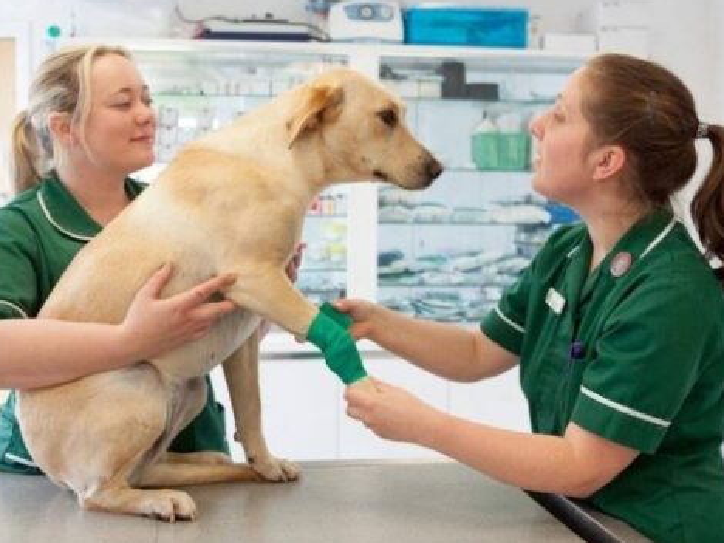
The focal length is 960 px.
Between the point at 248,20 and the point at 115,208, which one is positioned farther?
the point at 248,20

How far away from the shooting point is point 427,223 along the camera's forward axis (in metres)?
4.17

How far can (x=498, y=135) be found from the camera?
13.5 ft

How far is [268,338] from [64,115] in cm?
216

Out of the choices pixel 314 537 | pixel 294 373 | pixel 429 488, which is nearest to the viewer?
pixel 314 537

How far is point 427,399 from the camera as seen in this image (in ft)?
12.1

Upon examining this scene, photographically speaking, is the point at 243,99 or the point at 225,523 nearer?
the point at 225,523

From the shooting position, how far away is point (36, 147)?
5.39 feet

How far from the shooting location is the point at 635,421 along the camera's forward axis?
121 cm

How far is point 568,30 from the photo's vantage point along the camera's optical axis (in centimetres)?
410

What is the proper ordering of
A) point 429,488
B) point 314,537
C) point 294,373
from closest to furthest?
point 314,537
point 429,488
point 294,373

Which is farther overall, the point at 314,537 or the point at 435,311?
the point at 435,311

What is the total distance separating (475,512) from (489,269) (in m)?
2.86

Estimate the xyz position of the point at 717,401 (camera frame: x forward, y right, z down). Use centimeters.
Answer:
(130, 48, 17)

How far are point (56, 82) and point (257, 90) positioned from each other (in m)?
2.46

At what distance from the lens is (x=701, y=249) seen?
140cm

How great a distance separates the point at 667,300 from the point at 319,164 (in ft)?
1.81

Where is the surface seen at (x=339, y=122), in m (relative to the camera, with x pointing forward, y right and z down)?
(1.48, -0.03, -0.23)

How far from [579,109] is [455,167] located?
2.83 m

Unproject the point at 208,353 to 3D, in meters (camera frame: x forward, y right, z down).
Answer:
(1.38, -0.22, 0.12)

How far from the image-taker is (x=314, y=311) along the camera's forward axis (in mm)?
1325

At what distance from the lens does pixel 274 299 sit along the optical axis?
1.32 m

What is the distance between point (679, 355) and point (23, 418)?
886 mm
